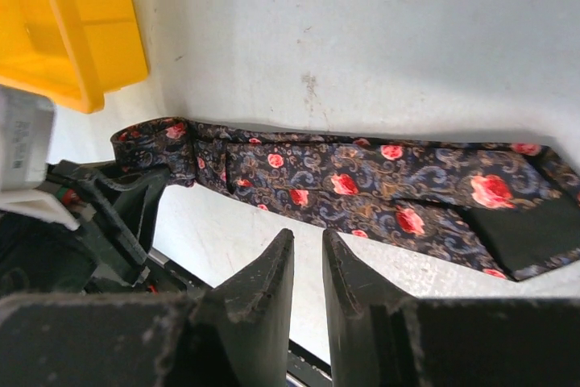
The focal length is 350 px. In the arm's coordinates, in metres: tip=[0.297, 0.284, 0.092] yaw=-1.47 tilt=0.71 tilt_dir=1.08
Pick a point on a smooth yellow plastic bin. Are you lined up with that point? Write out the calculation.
Smooth yellow plastic bin: at (52, 47)
Where the gripper would land if lowered straight down: (381, 173)
Error right in the picture ≈ -0.391 m
Error up in the picture ≈ 0.049 m
Picture right, in the arm's axes = (cos(yaw), sin(yaw)) = (cos(-1.47), sin(-1.47)) = (0.101, -0.995)
Picture up, in the arm's axes = (-sin(yaw), cos(yaw)) = (0.995, 0.101)
Move = error right × picture right + error up × picture up = -0.391 × (0.101, -0.995) + 0.049 × (0.995, 0.101) = (0.009, 0.394) m
New position = tip + move = (0.297, 0.284) + (0.009, 0.394) = (0.306, 0.678) m
Length of the move = √(0.009² + 0.394²) = 0.394 m
Lined up (within 0.02 m)? 0.394 ≥ 0.02, so no
